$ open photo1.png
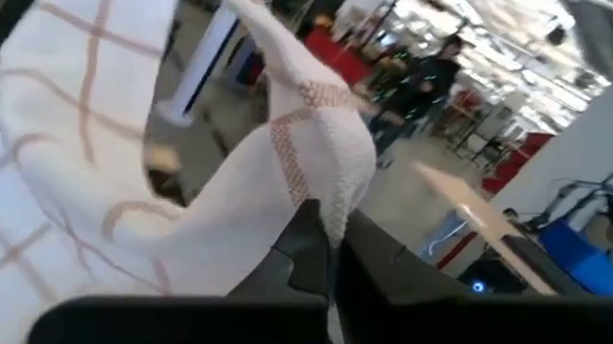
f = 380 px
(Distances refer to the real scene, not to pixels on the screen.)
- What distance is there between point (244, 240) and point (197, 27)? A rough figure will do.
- 4.5 m
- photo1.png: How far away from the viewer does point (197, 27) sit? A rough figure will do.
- 4.2 m
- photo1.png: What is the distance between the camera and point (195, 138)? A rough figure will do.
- 2.9 m
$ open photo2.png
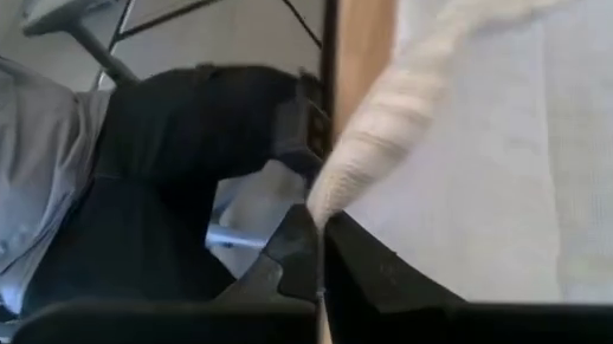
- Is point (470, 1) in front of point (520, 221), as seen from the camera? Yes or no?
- no
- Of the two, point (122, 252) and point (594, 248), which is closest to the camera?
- point (594, 248)
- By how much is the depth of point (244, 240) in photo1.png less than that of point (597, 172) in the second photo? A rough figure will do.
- 0.1 m
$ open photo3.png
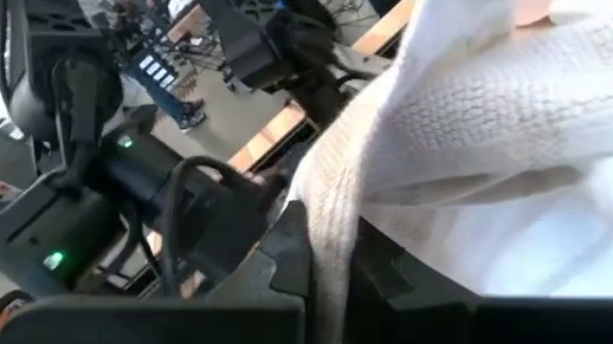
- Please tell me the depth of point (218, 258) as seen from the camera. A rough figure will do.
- 0.2 m
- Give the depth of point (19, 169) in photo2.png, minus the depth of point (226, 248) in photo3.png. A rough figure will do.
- 0.3 m
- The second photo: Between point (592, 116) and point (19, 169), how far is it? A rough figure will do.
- 0.6 m
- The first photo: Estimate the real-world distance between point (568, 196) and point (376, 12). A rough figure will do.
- 2.6 m
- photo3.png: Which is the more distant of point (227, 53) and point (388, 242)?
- point (227, 53)
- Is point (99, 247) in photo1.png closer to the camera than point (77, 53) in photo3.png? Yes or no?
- yes
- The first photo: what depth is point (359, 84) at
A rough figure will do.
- 3.6 m
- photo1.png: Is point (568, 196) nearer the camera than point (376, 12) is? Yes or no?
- yes
